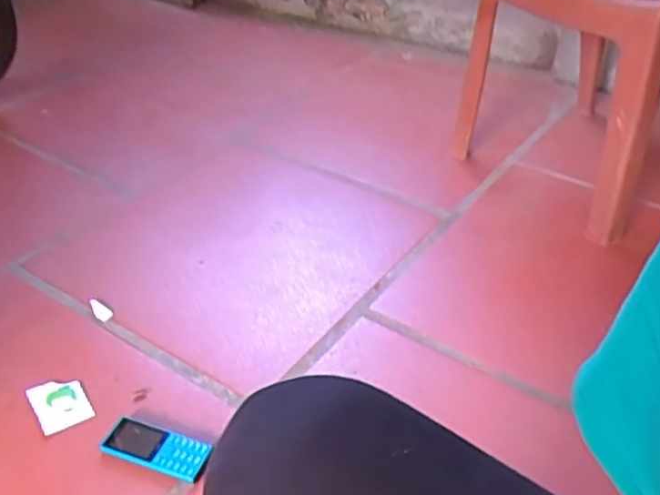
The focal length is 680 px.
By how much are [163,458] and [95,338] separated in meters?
0.239

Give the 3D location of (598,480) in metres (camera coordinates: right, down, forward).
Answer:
(0.326, 0.283, 0.812)

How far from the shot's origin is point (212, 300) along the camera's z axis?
101.1cm

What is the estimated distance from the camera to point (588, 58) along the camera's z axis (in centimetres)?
142.8

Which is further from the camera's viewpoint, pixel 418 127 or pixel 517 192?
pixel 418 127

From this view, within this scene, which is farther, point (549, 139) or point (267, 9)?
point (267, 9)

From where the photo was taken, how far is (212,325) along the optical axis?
0.964 m

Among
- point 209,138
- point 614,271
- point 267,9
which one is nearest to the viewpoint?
point 614,271

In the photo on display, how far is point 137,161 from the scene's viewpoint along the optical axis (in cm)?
134.3

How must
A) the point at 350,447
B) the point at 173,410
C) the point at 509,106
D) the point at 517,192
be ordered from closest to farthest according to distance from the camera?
the point at 350,447
the point at 173,410
the point at 517,192
the point at 509,106

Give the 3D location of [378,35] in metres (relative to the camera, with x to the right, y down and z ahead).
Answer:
(0.133, -0.583, 1.908)

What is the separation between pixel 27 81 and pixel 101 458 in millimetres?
930

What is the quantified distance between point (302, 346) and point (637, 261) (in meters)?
0.550

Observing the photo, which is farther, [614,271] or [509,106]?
[509,106]

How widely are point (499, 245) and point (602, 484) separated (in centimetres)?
42.8

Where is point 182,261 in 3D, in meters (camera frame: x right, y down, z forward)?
(-0.233, 0.023, 1.070)

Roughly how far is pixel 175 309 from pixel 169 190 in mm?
371

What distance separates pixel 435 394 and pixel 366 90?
3.138 ft

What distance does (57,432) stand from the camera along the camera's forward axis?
0.798m

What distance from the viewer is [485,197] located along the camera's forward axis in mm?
1249

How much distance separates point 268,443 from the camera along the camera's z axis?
30.2 centimetres

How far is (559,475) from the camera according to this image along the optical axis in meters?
0.819

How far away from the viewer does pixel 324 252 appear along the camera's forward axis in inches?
43.99
